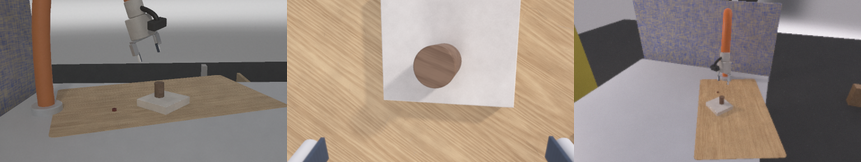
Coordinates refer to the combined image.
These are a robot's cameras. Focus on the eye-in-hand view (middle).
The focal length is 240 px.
**The box at (460, 27) is it farther from camera than the cylinder at (437, 64)? Reply YES or NO.**
YES.

**Need to know if the point at (410, 156) is further from the camera than the point at (400, 7). Reply YES or NO.**
YES.

**From where this photo was taken, how far away is the point at (448, 47)? [inches] Reply in plain English.**
The depth of the point at (448, 47) is 7.0 inches.

**Please tell me the depth of the point at (305, 130) as seen from the camera. [inches] Reply in plain English.**
The distance from the camera to the point at (305, 130) is 11.1 inches.

**Find the distance between the box at (460, 27) and the point at (410, 156). [inches] Reply in plain English.**
The actual distance between the box at (460, 27) and the point at (410, 156) is close to 5.8 inches.

**What's the z-distance of the point at (489, 18) from the camera? [inches] Reply in plain English.**
From where the picture was taken, the point at (489, 18) is about 7.7 inches away.

**Work out whether the point at (457, 4) or the point at (349, 11) is the more distant one. Reply in plain English.**
Of the point at (457, 4) and the point at (349, 11), the more remote from the camera is the point at (349, 11).

